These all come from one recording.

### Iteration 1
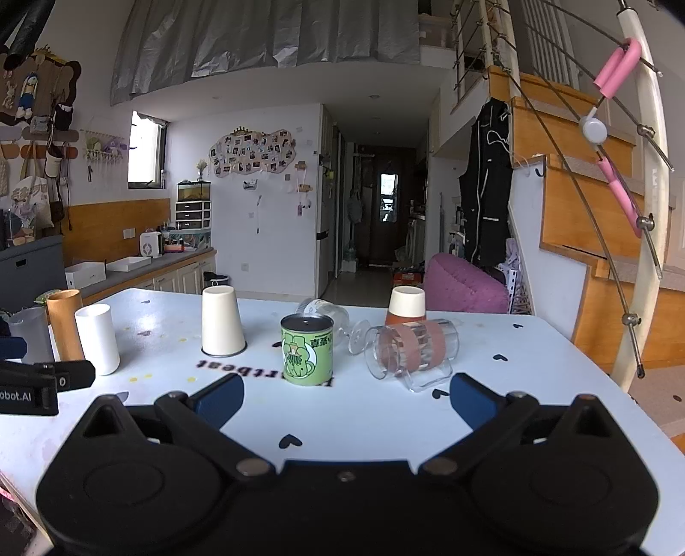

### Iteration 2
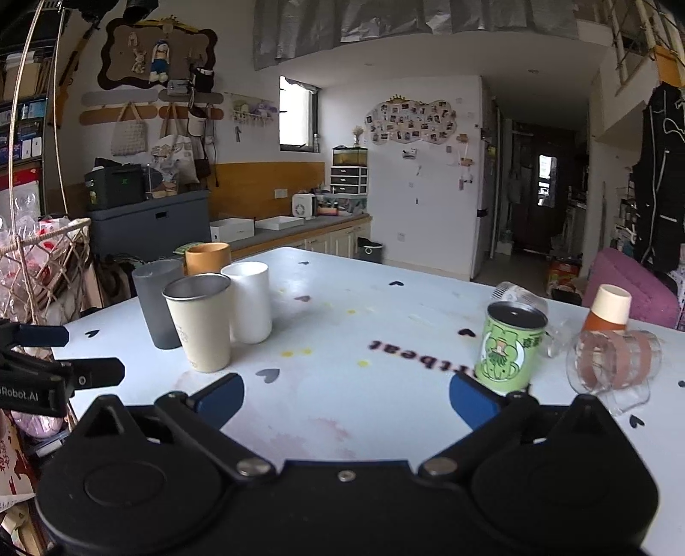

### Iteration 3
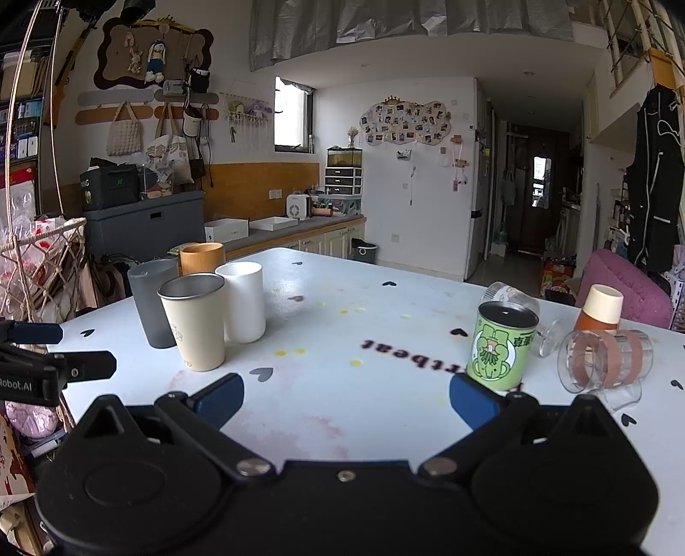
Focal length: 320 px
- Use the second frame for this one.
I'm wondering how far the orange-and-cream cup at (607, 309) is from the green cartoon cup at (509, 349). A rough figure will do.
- roughly 0.2 m
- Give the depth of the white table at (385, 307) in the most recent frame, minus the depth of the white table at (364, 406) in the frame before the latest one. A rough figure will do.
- 0.2 m
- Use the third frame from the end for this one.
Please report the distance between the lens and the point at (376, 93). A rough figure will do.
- roughly 2.2 m
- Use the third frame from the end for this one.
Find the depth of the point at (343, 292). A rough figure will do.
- roughly 3.5 m
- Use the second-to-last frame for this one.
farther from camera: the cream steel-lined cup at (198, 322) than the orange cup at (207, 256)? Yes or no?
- no
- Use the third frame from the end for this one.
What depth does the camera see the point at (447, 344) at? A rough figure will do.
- roughly 0.4 m
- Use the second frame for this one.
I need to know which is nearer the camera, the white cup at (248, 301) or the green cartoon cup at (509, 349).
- the green cartoon cup
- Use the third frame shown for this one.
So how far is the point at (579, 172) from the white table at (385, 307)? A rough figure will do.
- roughly 4.1 m
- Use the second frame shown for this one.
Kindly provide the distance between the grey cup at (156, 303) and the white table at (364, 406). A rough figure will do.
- roughly 0.3 m
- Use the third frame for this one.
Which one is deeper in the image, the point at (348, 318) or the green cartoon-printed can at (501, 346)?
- the point at (348, 318)
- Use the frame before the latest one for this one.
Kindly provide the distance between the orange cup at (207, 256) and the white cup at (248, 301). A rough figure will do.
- roughly 0.1 m
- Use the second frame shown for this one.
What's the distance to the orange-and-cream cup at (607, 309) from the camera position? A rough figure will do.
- roughly 0.3 m
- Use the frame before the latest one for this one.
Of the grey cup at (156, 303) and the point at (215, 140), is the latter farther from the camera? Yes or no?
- yes
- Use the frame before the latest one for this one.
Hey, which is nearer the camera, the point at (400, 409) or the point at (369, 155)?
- the point at (400, 409)
